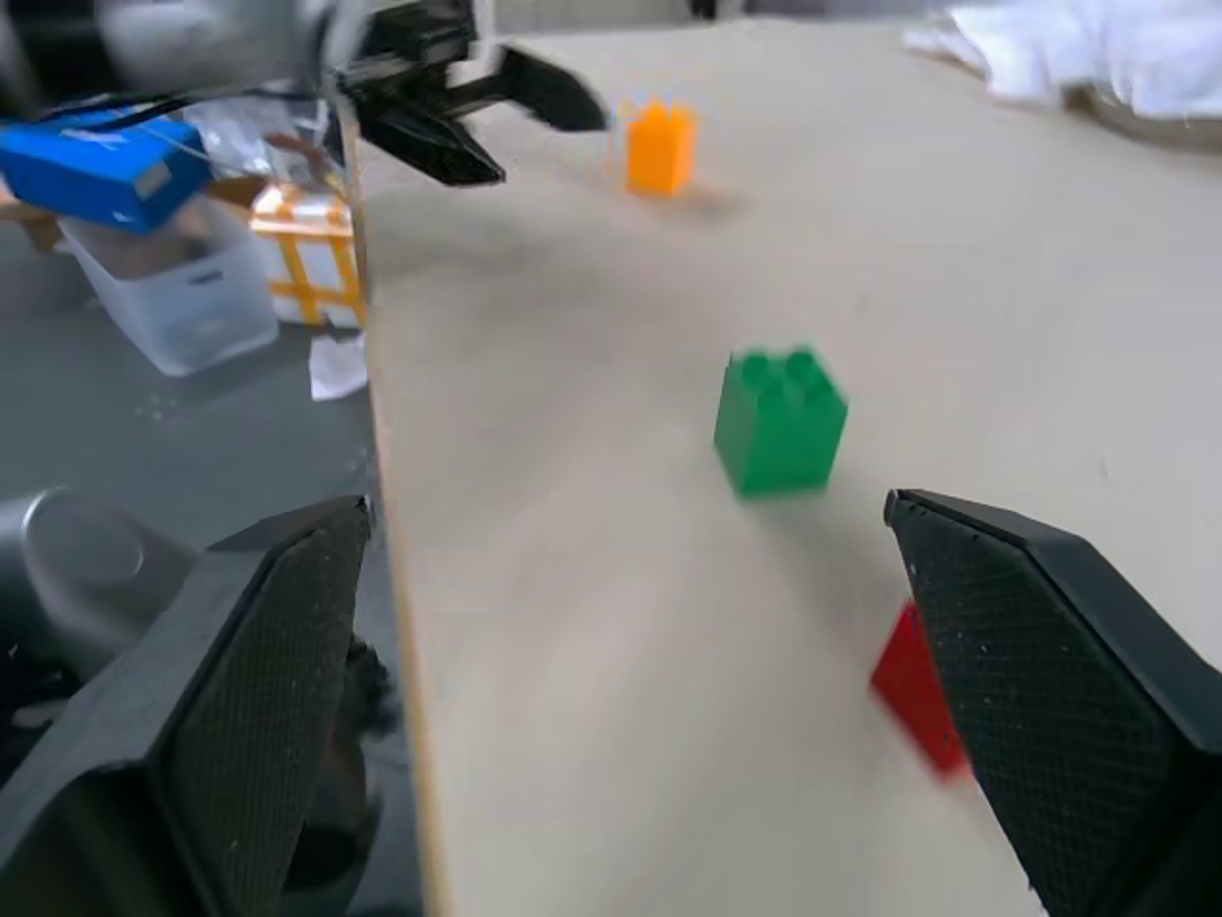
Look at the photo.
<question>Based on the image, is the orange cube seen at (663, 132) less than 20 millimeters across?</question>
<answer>nope</answer>
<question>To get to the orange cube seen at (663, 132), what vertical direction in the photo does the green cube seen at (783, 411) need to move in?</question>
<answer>up</answer>
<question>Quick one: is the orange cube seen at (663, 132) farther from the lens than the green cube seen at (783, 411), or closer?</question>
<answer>farther</answer>
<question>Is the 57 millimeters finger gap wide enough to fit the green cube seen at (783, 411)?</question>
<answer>yep</answer>
